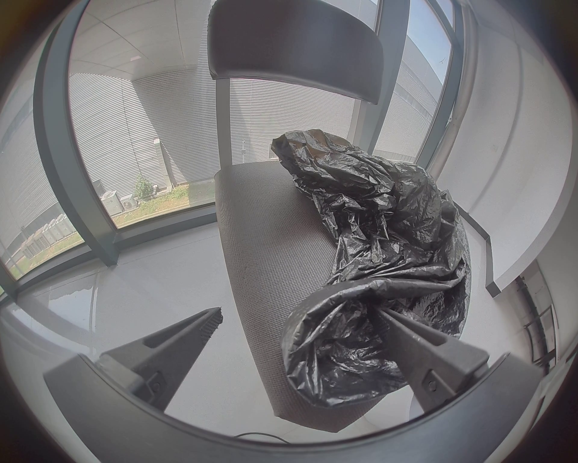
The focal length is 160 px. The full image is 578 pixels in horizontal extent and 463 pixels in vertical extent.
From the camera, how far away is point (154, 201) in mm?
586

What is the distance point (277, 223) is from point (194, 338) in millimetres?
129

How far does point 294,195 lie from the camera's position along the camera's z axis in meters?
0.212

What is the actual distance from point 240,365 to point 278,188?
0.501m

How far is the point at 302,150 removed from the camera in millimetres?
138

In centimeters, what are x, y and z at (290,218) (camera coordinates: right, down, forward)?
(0.2, -1.6, 17.7)

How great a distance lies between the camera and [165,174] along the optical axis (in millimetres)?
544

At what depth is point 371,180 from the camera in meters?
0.135

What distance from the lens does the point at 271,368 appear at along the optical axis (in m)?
0.085

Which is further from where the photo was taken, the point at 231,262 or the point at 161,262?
the point at 161,262

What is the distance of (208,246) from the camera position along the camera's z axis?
2.125 ft

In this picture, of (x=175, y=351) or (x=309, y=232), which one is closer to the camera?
(x=175, y=351)

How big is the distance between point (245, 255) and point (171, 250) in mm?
670

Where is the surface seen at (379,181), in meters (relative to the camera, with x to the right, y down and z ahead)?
(0.090, -0.050, 0.137)

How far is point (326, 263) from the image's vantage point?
140 mm

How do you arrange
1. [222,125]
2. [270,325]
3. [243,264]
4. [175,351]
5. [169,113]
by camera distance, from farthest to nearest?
[169,113], [222,125], [243,264], [270,325], [175,351]

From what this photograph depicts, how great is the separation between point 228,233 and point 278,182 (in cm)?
11.7

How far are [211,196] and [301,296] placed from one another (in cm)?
78.0

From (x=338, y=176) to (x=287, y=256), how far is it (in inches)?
3.58

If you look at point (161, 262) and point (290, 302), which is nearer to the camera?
point (290, 302)

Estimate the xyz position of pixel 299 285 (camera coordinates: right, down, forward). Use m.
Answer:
(0.008, 0.042, 0.122)

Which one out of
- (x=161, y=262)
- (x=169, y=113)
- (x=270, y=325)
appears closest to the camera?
(x=270, y=325)

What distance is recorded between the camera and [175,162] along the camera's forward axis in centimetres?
54.0
